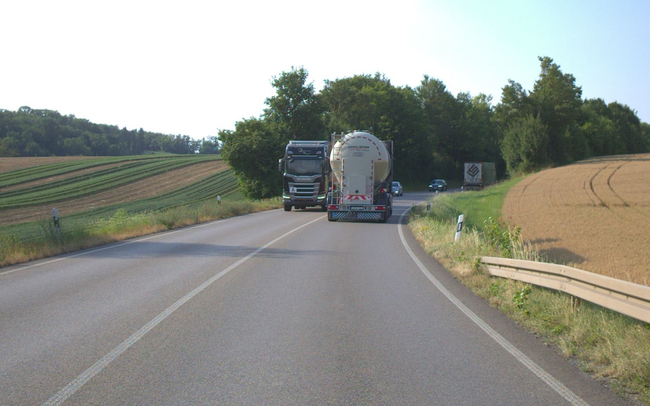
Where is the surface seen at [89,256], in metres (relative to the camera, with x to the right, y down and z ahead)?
(-4.94, 1.11, 24.69)

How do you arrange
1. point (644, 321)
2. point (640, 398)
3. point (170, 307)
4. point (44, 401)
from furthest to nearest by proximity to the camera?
point (170, 307)
point (644, 321)
point (640, 398)
point (44, 401)

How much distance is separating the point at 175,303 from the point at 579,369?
648cm

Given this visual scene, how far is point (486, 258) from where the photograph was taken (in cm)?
2185

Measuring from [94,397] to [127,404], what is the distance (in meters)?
0.29

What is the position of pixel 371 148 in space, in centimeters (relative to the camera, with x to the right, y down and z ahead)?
(194, -223, 4871)

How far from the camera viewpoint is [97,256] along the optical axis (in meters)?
24.8

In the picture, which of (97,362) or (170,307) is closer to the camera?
(97,362)

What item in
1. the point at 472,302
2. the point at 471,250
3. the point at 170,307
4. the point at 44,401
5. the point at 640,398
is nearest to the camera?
the point at 44,401

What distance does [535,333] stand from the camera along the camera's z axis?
42.3 feet

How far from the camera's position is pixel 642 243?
5226 cm

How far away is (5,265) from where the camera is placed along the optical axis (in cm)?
2150

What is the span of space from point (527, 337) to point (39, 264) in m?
12.1

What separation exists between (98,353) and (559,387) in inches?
161

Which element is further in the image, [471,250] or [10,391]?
[471,250]

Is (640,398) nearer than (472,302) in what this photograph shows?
Yes

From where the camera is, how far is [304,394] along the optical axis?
8804 millimetres

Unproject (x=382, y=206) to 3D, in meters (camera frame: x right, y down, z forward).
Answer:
(2.37, 0.14, 48.37)

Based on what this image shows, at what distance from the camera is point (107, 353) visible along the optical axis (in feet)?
34.7

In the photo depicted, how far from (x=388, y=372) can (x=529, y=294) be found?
18.9 feet

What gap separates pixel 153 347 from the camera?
36.5 feet

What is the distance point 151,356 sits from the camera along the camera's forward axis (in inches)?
411

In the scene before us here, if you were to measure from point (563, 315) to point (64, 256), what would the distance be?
13.6m
